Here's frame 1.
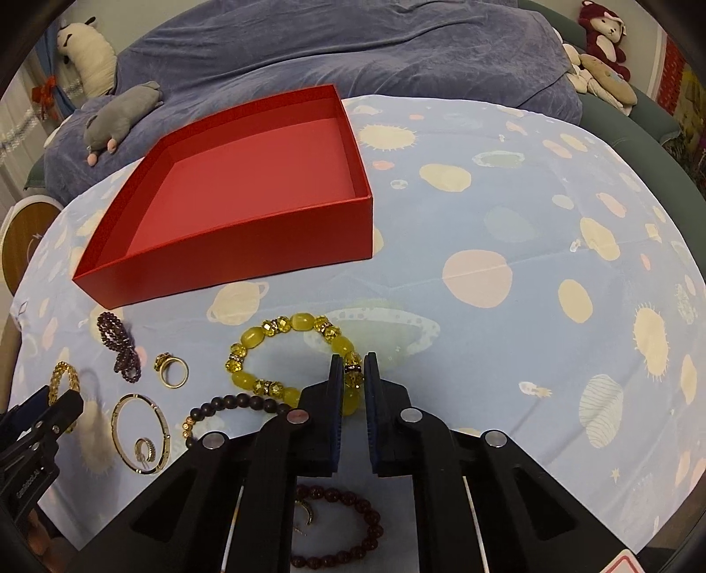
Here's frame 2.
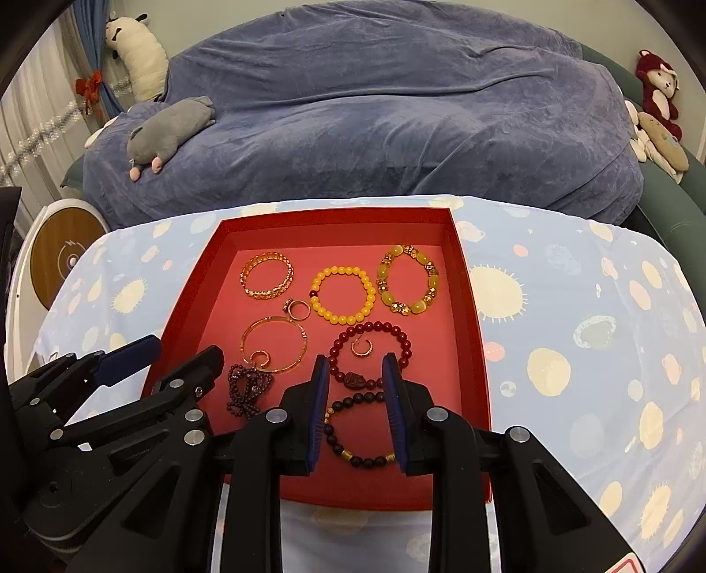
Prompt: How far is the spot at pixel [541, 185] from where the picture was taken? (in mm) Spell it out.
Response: six hundred twenty millimetres

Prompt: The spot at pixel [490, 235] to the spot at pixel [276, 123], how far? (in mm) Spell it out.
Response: seven hundred eighty-eight millimetres

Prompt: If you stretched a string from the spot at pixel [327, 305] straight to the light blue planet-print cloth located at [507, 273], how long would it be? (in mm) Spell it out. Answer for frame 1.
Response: one hundred eighteen millimetres

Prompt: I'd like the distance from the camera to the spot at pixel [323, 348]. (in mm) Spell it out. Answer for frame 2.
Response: two hundred twenty-one millimetres

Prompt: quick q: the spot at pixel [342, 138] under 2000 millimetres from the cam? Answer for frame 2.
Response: yes

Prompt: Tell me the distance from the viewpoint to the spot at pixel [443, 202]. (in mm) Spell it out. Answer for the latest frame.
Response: three hundred twenty-six millimetres

